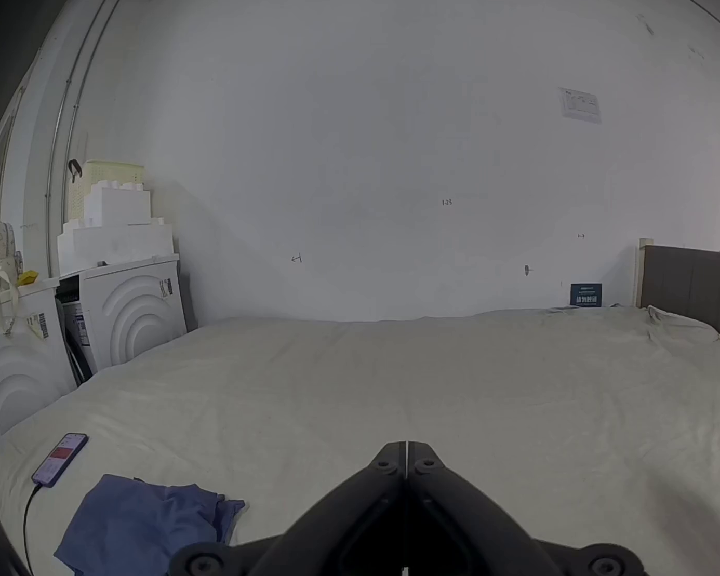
camera range to the spot at <503, 80> - 39 in
the spot at <436, 220> depth estimate - 45 in
the spot at <346, 204> behind the spot at <529, 526> (depth) - 39 in
Euclidean the spot at <512, 183>–the spot at <427, 246> - 18 in
spatial distance the spot at <529, 526> to the spot at <503, 80> - 58 in
camera depth of the spot at <427, 246> - 46 in
